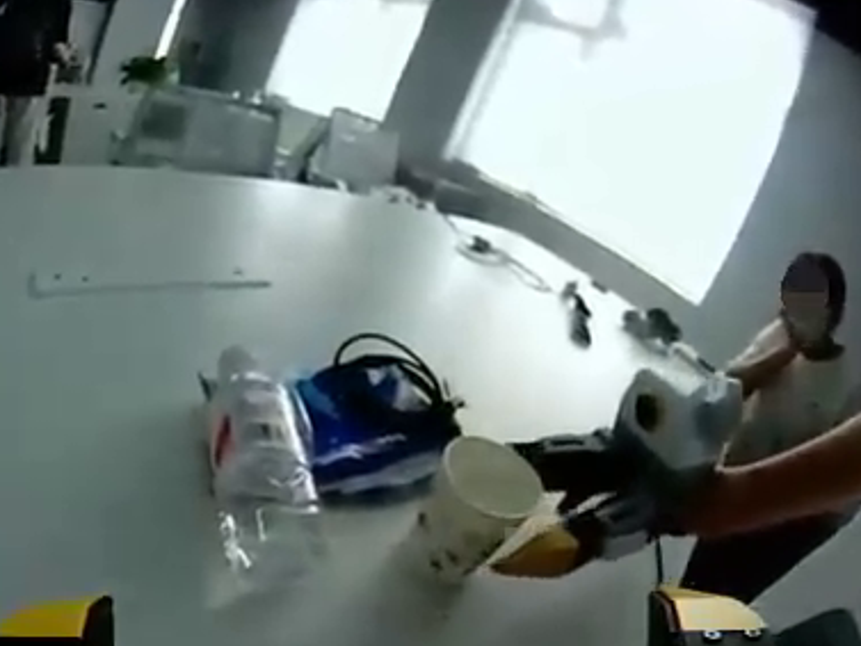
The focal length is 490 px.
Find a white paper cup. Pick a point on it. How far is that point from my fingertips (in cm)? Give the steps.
Where the fingertips would meet: at (357, 582), depth ~ 12.4 cm
White paper cup: at (487, 489), depth ~ 27.8 cm
Forward = object depth - fingertip depth = 27.8 - 12.4 = 15.4 cm
Right of the fingertips ~ 7.4 cm
Down from the fingertips ~ 0.5 cm
Straight-line distance = sqrt(forward**2 + right**2 + down**2) = sqrt(15.4**2 + 7.4**2 + 0.5**2) = 17.1 cm
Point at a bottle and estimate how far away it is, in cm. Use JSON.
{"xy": [268, 505], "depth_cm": 24.5}
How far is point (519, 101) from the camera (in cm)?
228.7
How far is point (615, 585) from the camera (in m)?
0.350
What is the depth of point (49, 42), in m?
1.554
